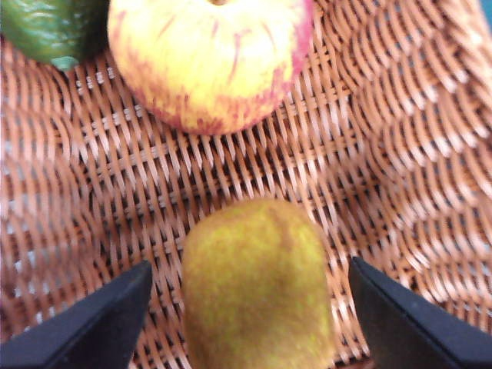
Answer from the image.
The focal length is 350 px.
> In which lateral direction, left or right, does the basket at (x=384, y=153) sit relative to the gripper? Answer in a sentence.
Relative to the gripper, the basket at (x=384, y=153) is on the right.
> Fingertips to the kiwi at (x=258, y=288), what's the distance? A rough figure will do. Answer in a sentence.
The kiwi at (x=258, y=288) lies roughly 13 mm from the fingertips.
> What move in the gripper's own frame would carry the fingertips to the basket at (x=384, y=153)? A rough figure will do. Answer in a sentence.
The hand-frame displacement from the fingertips to the basket at (x=384, y=153) is 59 mm to the right, 29 mm up and 49 mm forward.
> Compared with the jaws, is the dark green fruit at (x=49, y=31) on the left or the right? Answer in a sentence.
From the hand's current position, the dark green fruit at (x=49, y=31) is to the left.
